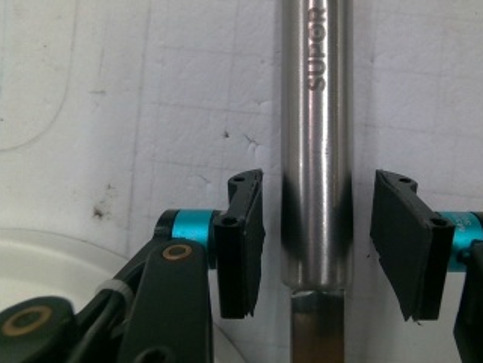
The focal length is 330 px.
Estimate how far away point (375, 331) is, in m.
0.114
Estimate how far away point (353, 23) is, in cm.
11.2
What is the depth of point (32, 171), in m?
0.115
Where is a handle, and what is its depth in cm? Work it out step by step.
Position in the image: (314, 114)
Edges: (283, 145), (350, 145)
Apparent size = 350 - 283 = 67 px
Actual size: about 2.1 cm
Depth = focal length * actual size / apparent size = 330 * 2.1 / 67 = 10.3 cm
